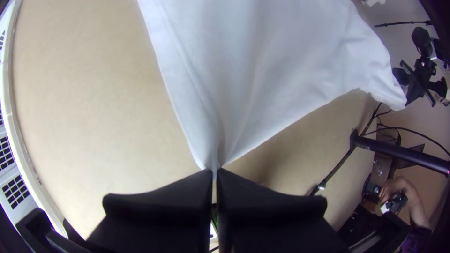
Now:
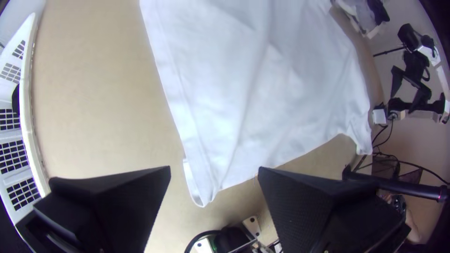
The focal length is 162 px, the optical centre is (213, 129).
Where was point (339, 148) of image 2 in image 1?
[347, 109]
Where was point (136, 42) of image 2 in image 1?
out of view
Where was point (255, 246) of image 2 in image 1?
hidden
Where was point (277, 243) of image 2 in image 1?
hidden
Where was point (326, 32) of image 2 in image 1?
out of view
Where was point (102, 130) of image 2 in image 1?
[80, 94]
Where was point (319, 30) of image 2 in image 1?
out of view
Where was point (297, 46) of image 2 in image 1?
out of view
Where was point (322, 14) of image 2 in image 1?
out of view
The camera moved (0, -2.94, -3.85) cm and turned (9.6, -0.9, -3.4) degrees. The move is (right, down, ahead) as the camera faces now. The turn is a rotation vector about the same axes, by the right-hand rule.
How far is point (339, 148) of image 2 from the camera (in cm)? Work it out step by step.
In image 1: (347, 109)
Lens distortion: too large to triangulate
Depth ≈ 30.6 cm
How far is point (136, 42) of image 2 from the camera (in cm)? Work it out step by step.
In image 1: out of view, so can't triangulate
Depth ≈ 20.0 cm
